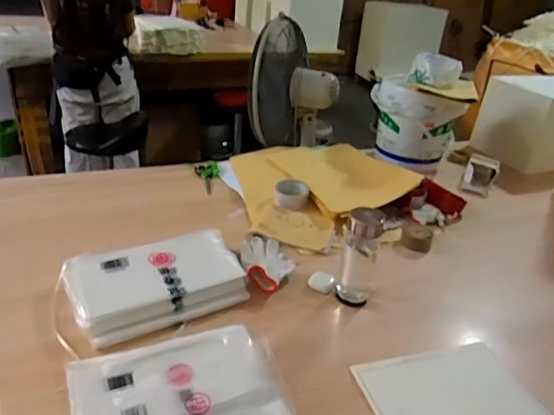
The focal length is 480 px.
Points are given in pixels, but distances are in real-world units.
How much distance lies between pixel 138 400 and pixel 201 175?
2.421 feet

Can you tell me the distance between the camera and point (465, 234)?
1173 mm

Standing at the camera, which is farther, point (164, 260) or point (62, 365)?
point (164, 260)

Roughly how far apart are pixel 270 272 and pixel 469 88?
855 mm

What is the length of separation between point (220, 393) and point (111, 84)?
5.900 ft

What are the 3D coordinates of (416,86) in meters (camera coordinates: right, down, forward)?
(0.378, -0.326, 1.300)

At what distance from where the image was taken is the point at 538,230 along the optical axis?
1266mm

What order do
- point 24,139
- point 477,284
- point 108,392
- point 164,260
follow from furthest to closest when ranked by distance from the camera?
point 24,139 > point 477,284 > point 164,260 > point 108,392

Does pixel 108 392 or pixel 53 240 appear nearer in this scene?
pixel 108 392

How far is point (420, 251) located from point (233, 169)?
21.99 inches

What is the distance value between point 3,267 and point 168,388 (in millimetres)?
498

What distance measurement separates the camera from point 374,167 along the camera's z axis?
4.248 feet

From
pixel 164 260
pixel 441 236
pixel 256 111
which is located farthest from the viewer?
pixel 256 111

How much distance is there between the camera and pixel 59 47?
2.060m

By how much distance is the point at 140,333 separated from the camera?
79.7 centimetres

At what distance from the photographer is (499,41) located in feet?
7.184

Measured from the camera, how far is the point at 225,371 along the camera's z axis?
752 mm

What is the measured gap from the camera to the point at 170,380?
72.4 cm

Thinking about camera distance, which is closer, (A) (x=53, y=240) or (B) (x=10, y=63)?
(A) (x=53, y=240)

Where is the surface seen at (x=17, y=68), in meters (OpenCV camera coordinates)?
(-1.237, -0.662, 2.268)

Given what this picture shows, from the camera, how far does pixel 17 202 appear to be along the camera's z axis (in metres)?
1.178

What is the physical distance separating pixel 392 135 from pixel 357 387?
865 millimetres

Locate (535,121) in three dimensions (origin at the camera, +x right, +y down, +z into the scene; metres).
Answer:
(0.745, -0.249, 1.393)
